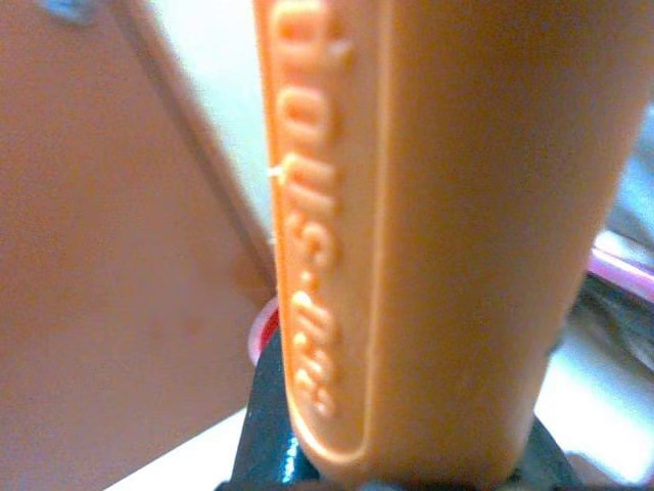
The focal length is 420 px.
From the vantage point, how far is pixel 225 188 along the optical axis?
75.4 centimetres

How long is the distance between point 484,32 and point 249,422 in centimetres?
6.7

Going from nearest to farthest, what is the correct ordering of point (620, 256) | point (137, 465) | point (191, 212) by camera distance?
point (620, 256) → point (191, 212) → point (137, 465)

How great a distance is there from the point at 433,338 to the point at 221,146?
71.7 centimetres

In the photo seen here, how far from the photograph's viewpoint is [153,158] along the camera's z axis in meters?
0.682

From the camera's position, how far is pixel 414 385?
0.055 metres

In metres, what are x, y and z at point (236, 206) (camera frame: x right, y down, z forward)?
(-0.177, -0.070, 0.779)

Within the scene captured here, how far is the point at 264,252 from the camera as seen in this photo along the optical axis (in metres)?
0.848

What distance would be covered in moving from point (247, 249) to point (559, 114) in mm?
812

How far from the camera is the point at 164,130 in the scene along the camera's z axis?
26.32 inches

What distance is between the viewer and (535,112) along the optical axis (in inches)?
1.59

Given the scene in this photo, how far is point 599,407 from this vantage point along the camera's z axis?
0.800 metres

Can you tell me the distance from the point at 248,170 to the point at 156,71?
214mm

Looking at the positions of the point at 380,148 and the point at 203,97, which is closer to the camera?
the point at 380,148

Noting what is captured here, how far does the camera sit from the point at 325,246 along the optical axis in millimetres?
53

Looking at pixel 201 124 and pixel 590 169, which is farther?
pixel 201 124

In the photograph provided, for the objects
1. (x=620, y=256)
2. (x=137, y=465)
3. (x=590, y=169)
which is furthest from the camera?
(x=137, y=465)

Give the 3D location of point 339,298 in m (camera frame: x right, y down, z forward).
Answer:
(0.001, 0.007, 0.054)

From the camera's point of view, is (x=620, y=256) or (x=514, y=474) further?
(x=620, y=256)

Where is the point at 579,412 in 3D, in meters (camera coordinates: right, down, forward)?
(0.479, 0.326, 0.804)

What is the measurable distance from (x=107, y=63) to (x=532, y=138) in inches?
27.37

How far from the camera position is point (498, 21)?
0.122 ft

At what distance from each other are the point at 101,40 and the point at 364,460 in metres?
0.687
